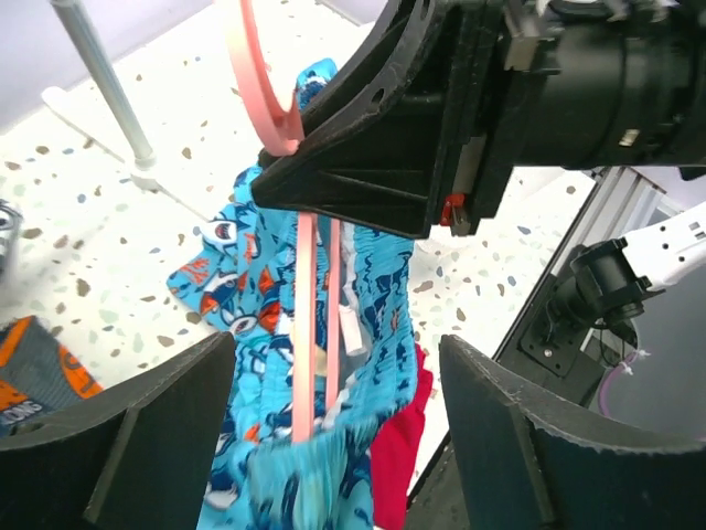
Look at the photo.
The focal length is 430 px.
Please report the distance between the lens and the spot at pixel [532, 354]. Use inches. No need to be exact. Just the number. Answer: 22
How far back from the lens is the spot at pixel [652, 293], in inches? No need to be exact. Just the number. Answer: 18
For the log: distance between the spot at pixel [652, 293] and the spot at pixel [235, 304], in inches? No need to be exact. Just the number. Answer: 18
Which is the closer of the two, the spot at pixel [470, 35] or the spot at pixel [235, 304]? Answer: spot at pixel [470, 35]
